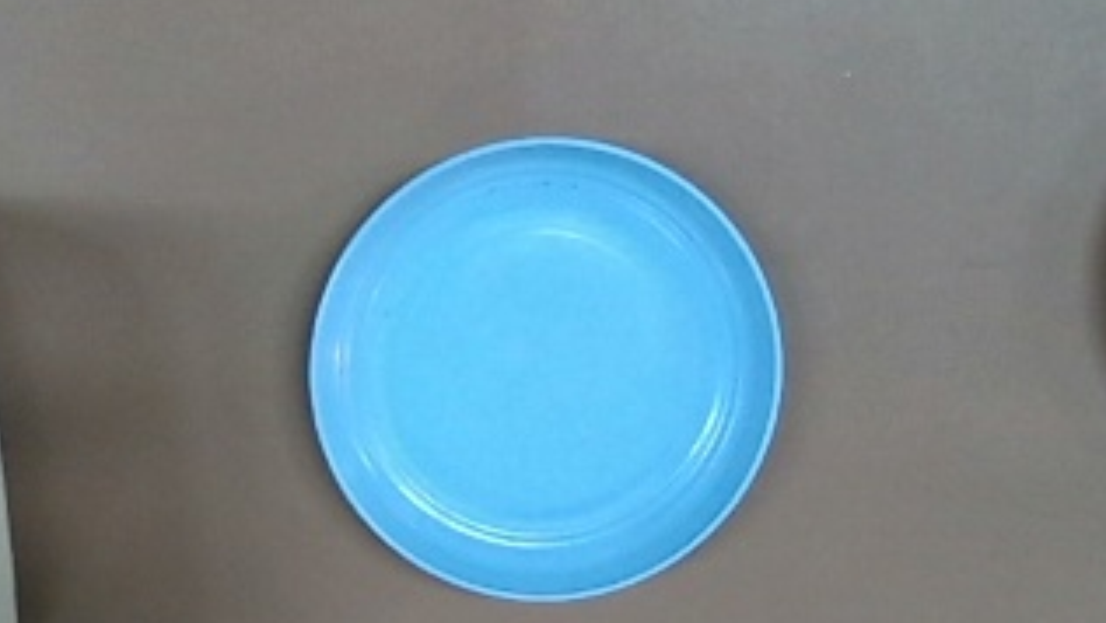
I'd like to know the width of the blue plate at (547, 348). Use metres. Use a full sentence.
In reality, the blue plate at (547, 348) is 0.198 m wide.

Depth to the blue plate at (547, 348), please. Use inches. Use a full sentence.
The blue plate at (547, 348) has a depth from the camera of 23.0 in.

